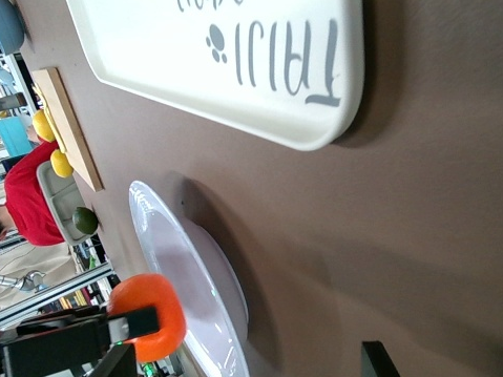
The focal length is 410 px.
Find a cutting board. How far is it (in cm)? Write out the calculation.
Pixel: (46, 79)
Edges: (43, 69), (91, 188)
Apparent size = √((91 - 43)² + (188 - 69)²) = 128 px
Real size ≈ 24.0 cm
Distance from the camera = focal length × real size / apparent size = 410 × 24.0 / 128 = 76.9 cm
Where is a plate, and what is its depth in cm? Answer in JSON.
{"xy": [214, 334], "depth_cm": 39.4}
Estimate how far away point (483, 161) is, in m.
0.116
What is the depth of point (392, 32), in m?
0.124
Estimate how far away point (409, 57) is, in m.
0.123
